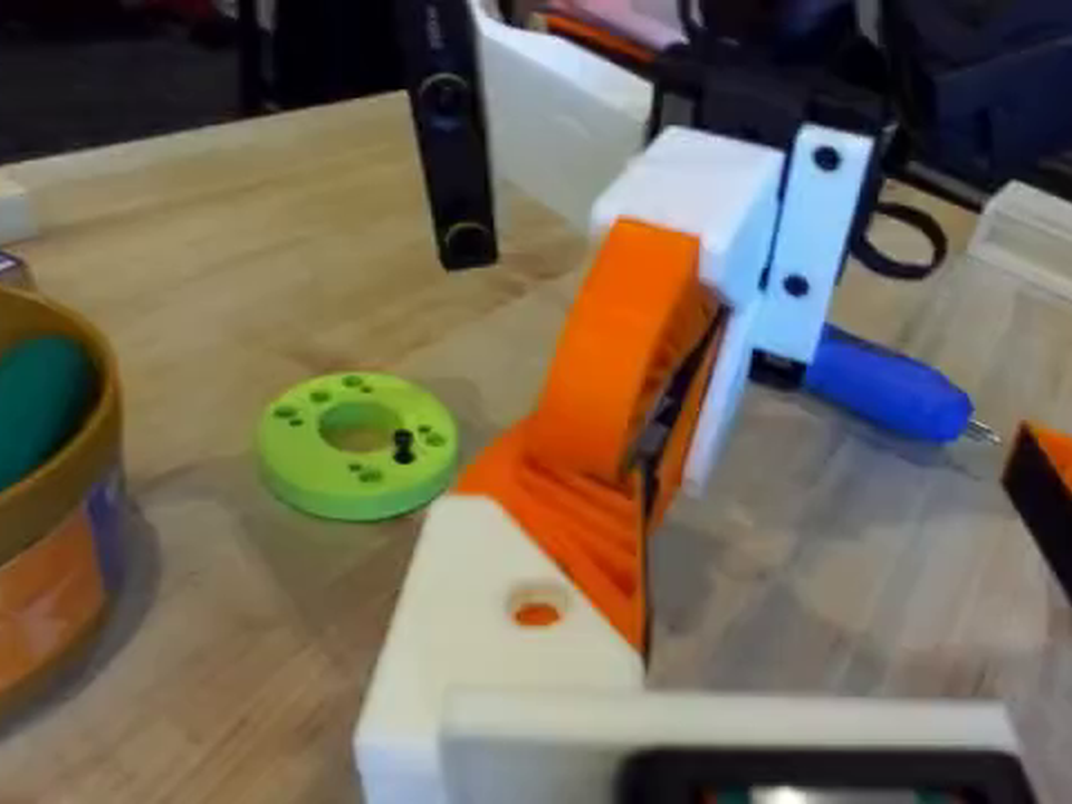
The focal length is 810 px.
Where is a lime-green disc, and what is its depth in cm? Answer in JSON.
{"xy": [356, 432], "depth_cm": 39.3}
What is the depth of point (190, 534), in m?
0.335
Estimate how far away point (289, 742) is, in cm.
27.6
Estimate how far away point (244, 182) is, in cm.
58.4
